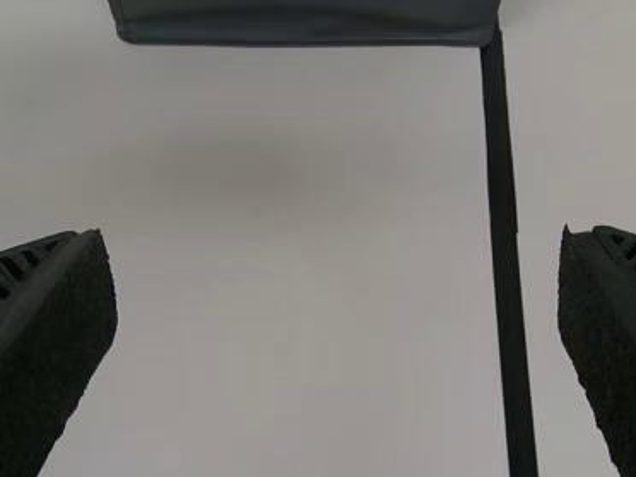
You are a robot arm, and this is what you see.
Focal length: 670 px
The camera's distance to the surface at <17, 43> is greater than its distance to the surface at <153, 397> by 111 mm.
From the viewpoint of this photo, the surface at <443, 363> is 429 mm away.
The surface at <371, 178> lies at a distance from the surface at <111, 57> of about 227 mm.
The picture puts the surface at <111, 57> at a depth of 532 mm.
